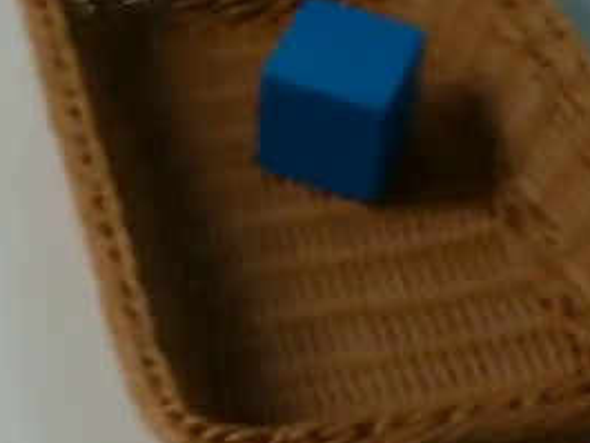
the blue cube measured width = 6.0 cm
